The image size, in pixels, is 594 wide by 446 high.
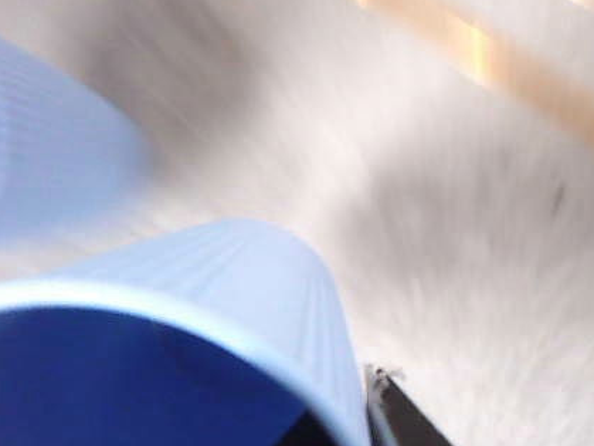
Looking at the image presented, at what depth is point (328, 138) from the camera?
26.4cm

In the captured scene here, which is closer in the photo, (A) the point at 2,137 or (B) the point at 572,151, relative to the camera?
(A) the point at 2,137

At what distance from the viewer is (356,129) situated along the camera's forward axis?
26.0 cm

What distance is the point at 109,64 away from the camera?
11.50 inches

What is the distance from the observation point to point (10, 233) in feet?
0.715

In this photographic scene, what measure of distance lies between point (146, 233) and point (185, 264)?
0.156 meters

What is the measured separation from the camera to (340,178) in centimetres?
26.3

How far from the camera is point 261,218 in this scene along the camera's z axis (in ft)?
0.900

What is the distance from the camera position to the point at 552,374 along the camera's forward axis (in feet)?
0.788

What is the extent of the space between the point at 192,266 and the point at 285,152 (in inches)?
5.28

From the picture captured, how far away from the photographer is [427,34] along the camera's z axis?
0.249 m

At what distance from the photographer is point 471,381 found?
0.819 ft

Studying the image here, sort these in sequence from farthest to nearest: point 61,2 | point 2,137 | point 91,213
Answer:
point 61,2
point 91,213
point 2,137

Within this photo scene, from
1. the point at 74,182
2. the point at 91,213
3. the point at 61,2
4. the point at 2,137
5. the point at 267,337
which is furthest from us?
the point at 61,2

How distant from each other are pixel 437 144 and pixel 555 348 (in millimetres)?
93

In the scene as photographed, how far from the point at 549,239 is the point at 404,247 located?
57 millimetres

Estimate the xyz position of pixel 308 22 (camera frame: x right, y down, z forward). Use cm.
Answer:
(0.5, -8.0, 26.3)

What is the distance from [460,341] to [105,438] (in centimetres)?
14.6

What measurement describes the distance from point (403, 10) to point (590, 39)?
0.071m

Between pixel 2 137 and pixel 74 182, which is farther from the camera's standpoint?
pixel 74 182

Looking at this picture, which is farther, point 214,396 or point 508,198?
point 508,198

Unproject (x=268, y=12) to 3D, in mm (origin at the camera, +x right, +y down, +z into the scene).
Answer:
(-11, -85, 268)

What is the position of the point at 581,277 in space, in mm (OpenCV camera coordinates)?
(109, 21, 236)
